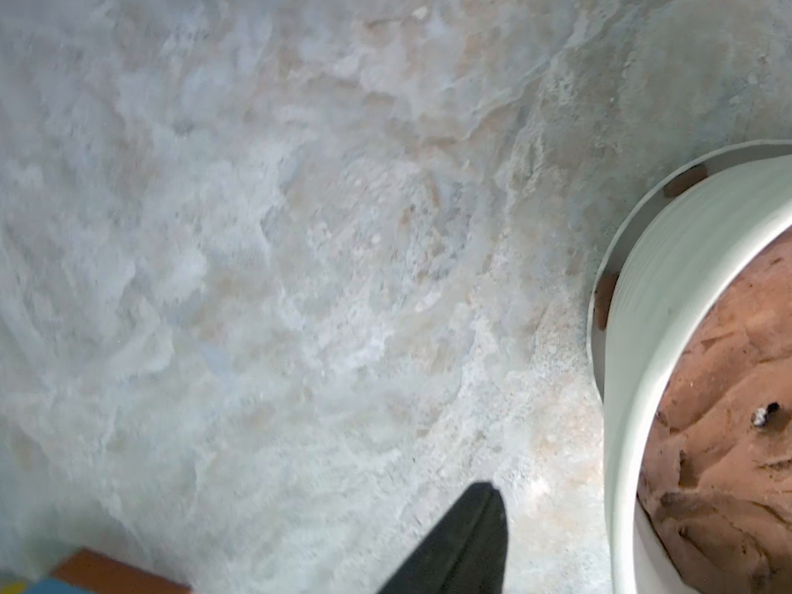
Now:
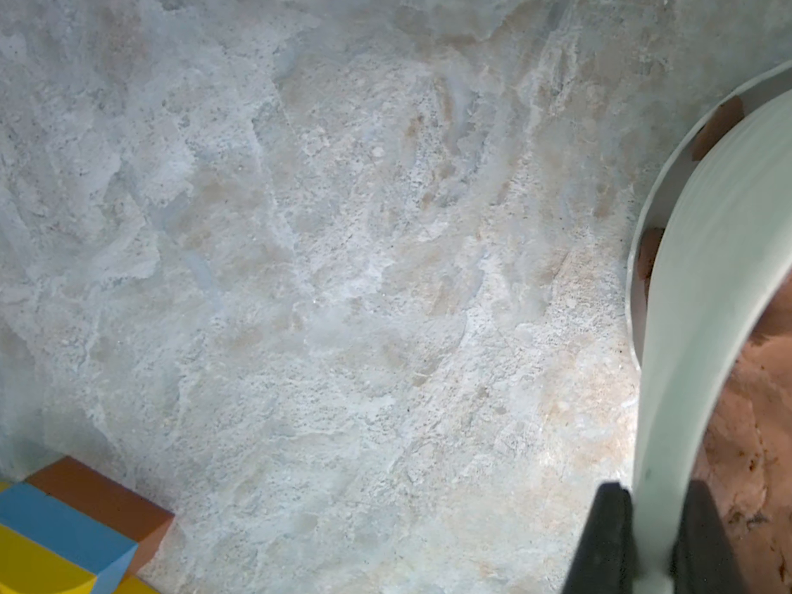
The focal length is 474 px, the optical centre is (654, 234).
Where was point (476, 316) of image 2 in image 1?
[470, 369]
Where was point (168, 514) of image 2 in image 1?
[186, 589]
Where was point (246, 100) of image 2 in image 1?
[254, 206]
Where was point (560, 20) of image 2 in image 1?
[527, 120]
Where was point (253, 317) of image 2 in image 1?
[265, 394]
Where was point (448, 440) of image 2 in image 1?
[451, 481]
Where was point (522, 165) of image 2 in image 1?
[503, 239]
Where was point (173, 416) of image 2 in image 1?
[190, 495]
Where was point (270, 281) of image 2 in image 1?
[281, 361]
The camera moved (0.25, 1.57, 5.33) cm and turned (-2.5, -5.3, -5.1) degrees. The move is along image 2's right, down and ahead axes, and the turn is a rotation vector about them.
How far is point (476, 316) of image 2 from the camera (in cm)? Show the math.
Same point in image 1: (470, 369)
Lens distortion: small, but non-square pixels can throw off triangulation
Depth by eye: about 24.8 cm
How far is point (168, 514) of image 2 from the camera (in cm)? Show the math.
Same point in image 1: (186, 589)
Lens distortion: small, but non-square pixels can throw off triangulation
Depth by eye: about 26.4 cm
